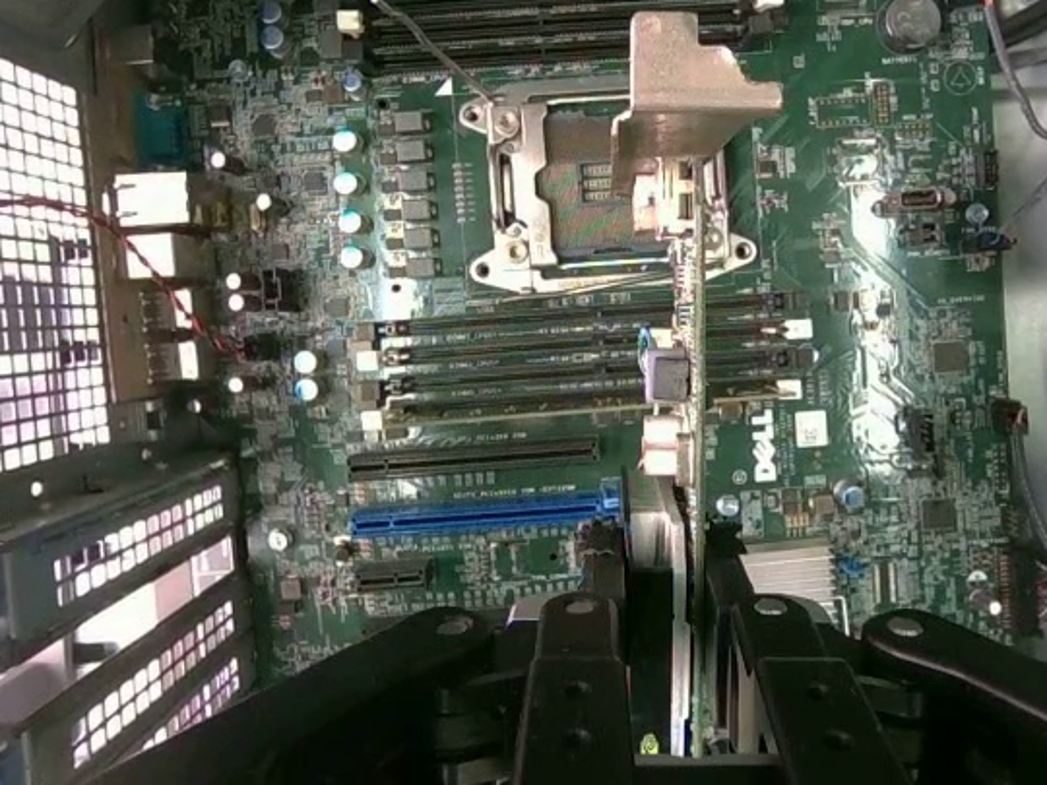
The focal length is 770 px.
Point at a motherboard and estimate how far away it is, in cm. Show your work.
Location: (437, 376)
Endpoints: (214, 317), (1000, 274)
Span in pixels = √((1000 - 214)² + (317 - 274)²) = 787 px
Actual span ≈ 28.6 cm
Depth = focal length × actual span / span in pixels = 770 × 28.6 / 787 = 28.0 cm
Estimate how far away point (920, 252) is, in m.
0.280
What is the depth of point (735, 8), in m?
0.272
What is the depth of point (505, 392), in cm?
27.6
